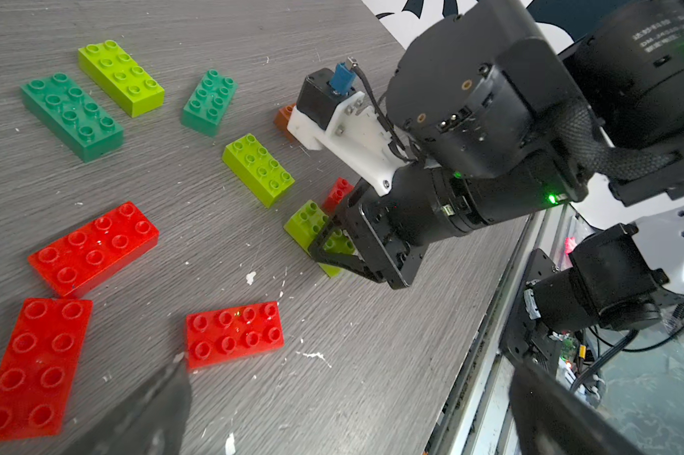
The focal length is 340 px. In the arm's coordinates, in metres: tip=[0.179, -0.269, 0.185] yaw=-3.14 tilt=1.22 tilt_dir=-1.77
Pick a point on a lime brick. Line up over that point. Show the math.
Lime brick: pixel (107, 63)
Going straight down, the gripper lands at: (210, 446)
Offset right in the image ≈ -0.155 m
Offset up in the image ≈ 0.249 m
Image right, in the arm's axes = (cos(yaw), sin(yaw)) = (cos(-3.14), sin(-3.14)) = (-1.000, -0.002)
Image up, in the arm's axes = (-sin(yaw), cos(yaw)) = (0.002, -1.000)
Move = offset right × image right + offset up × image up = -0.155 × (-1.000, -0.002) + 0.249 × (0.002, -1.000) = (0.155, -0.249) m
Target = tip + move = (0.179, -0.269) + (0.155, -0.249) = (0.334, -0.518) m
Distance to move = √(0.155² + (-0.249)²) = 0.293 m
Lined up before the move (within 0.02 m)? 0.293 ≥ 0.02, so no
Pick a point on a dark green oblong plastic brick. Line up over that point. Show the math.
Dark green oblong plastic brick: pixel (211, 97)
Going straight down, the gripper lands at: (210, 446)
Offset right in the image ≈ -0.069 m
Offset up in the image ≈ 0.261 m
Image right, in the arm's axes = (cos(yaw), sin(yaw)) = (cos(-3.14), sin(-3.14)) = (-1.000, -0.002)
Image up, in the arm's axes = (-sin(yaw), cos(yaw)) = (0.002, -1.000)
Move = offset right × image right + offset up × image up = -0.069 × (-1.000, -0.002) + 0.261 × (0.002, -1.000) = (0.070, -0.261) m
Target = tip + move = (0.179, -0.269) + (0.070, -0.261) = (0.249, -0.530) m
Distance to move = √(0.070² + (-0.261)²) = 0.270 m
Lined up before the move (within 0.02 m)? 0.270 ≥ 0.02, so no
